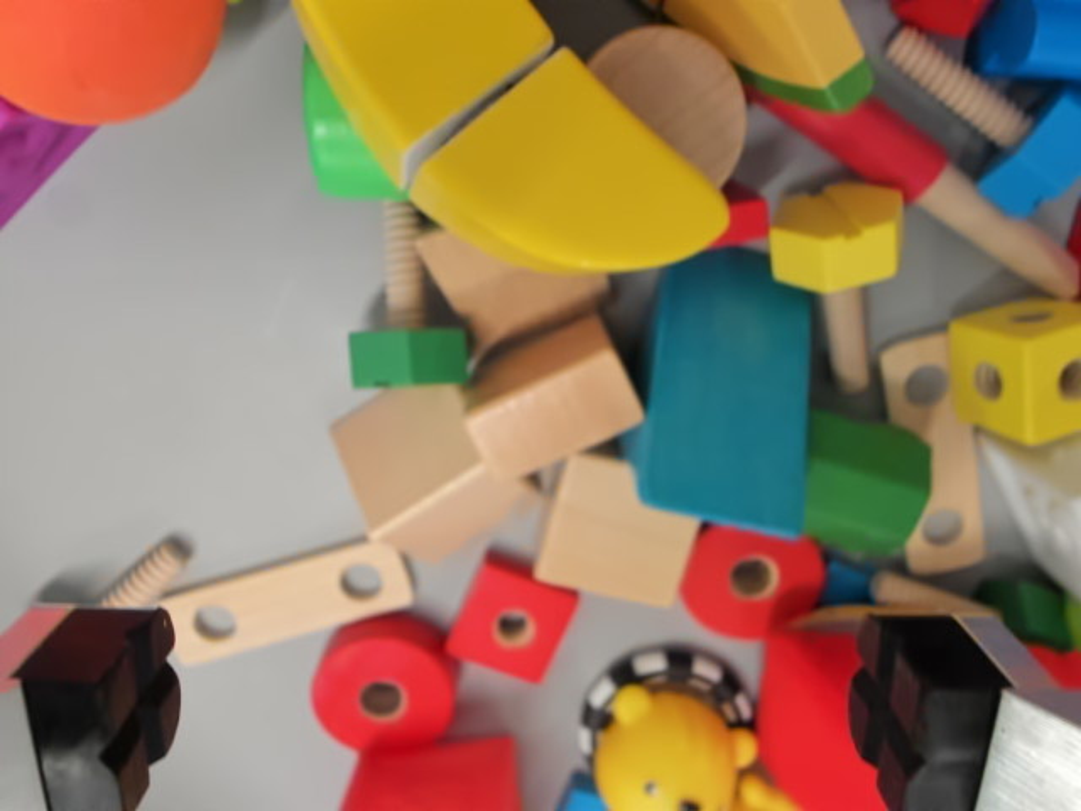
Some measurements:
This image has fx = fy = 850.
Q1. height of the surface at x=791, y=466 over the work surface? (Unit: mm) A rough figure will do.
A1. 46 mm

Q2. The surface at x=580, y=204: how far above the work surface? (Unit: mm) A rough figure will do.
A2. 74 mm

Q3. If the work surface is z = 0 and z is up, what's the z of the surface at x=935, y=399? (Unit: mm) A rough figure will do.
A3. 0 mm

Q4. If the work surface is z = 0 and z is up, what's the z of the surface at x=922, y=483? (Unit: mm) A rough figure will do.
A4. 37 mm

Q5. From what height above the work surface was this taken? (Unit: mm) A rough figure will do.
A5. 254 mm

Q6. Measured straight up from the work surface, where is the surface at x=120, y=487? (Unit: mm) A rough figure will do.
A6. 0 mm

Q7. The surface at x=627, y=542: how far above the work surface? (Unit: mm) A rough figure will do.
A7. 20 mm

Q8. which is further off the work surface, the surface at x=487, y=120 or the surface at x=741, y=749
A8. the surface at x=487, y=120

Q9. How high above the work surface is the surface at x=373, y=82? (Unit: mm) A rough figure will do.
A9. 77 mm

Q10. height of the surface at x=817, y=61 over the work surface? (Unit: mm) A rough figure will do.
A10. 58 mm

